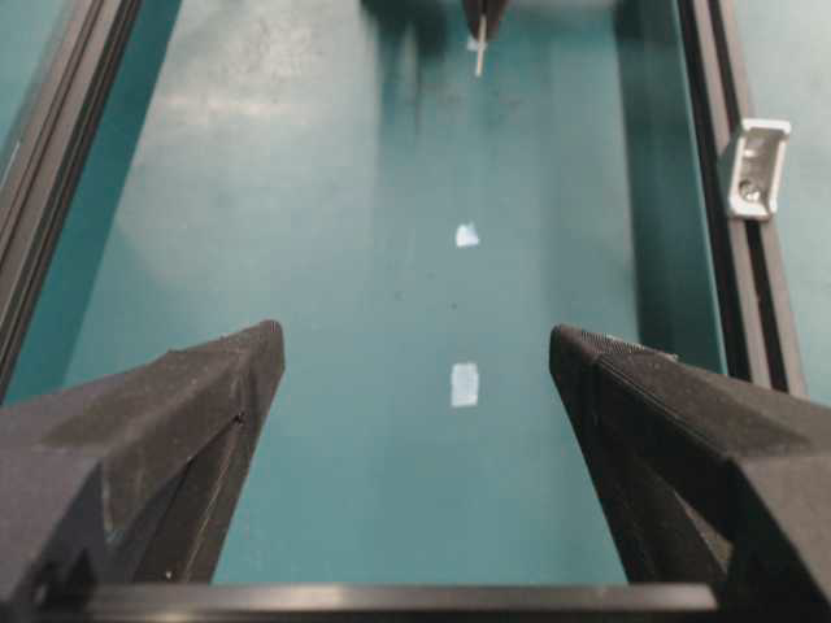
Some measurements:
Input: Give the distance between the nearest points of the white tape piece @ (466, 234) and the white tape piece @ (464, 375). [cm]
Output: 5.6 centimetres
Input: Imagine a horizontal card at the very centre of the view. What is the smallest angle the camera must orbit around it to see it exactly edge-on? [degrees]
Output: 61 deg
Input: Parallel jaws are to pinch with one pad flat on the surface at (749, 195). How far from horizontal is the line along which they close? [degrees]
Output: 85 deg
